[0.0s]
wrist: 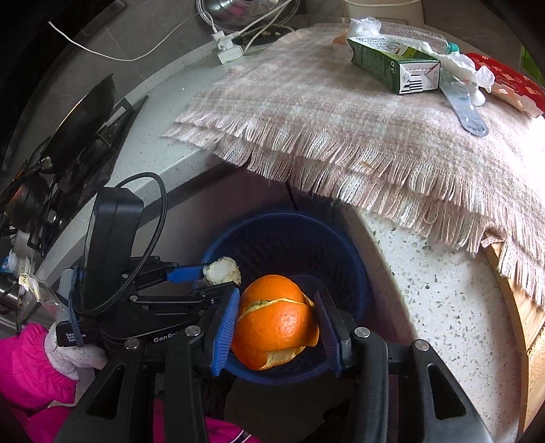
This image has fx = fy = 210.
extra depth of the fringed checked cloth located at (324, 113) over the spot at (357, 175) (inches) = 1.1
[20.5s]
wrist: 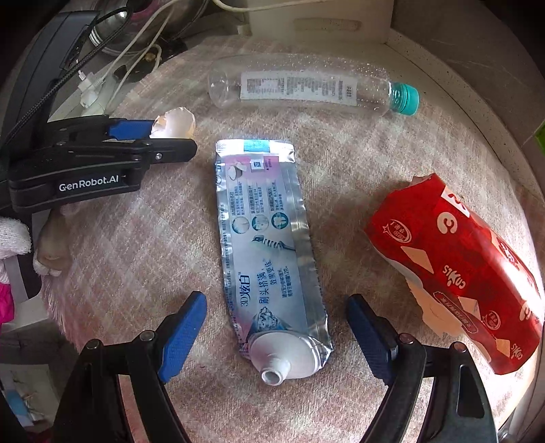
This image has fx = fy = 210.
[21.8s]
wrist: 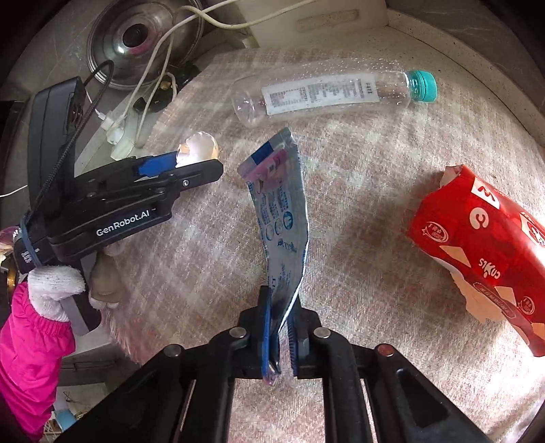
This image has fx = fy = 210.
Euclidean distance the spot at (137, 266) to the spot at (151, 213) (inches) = 5.5
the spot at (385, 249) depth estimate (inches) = 5.1
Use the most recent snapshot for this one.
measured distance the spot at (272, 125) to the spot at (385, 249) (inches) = 6.1
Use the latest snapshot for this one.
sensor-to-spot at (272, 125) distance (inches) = 7.5
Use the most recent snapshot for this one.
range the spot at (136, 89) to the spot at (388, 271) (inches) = 17.0
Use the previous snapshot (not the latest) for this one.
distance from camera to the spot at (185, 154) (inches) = 5.7
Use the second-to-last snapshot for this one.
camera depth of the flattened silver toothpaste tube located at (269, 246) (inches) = 5.3
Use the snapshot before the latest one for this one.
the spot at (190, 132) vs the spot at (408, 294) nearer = spot at (408, 294)
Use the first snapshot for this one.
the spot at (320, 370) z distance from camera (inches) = 8.2
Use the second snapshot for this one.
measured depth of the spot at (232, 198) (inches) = 5.4
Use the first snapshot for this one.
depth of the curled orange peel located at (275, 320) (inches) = 3.8
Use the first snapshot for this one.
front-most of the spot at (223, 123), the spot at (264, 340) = spot at (264, 340)
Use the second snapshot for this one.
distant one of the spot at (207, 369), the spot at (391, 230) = spot at (207, 369)
